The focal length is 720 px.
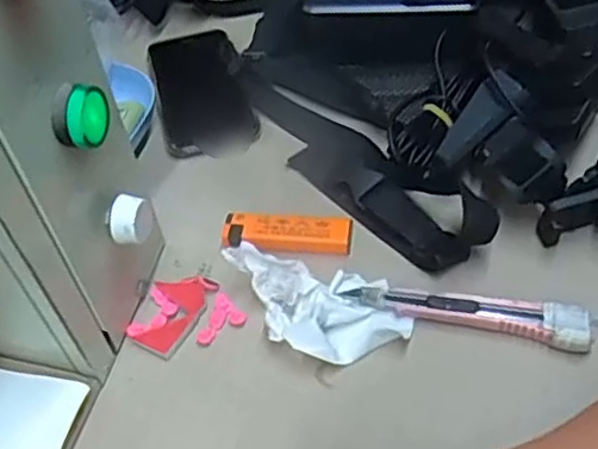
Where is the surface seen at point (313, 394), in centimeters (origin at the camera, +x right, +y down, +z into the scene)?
(0.8, 9.4, 39.0)

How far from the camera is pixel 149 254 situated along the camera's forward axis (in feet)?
1.479

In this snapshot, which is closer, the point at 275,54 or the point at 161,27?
the point at 275,54

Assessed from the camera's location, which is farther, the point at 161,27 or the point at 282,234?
the point at 161,27

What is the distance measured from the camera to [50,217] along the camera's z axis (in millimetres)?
333

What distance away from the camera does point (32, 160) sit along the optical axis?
316 millimetres

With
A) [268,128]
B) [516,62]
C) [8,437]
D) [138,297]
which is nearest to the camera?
[8,437]

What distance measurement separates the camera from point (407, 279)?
0.439 m

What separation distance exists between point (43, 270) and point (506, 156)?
0.882 ft

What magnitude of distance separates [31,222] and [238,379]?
0.478ft

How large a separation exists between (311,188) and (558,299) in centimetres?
17.6

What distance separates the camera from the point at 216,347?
413 mm

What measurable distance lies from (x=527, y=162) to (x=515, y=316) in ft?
0.300

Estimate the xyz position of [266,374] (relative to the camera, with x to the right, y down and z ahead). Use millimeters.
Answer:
(-18, 85, 400)

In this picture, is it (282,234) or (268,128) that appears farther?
(268,128)

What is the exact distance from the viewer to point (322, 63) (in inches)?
21.98

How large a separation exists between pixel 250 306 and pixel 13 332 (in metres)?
0.133

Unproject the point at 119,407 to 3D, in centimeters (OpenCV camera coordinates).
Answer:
(-9.8, 10.1, 38.8)

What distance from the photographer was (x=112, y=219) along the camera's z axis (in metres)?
0.378

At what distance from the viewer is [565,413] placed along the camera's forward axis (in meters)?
0.379

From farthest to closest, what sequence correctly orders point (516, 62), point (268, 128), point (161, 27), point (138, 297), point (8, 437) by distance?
point (161, 27) → point (268, 128) → point (516, 62) → point (138, 297) → point (8, 437)

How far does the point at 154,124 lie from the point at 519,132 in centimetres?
26.6

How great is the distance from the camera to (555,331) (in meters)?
0.388
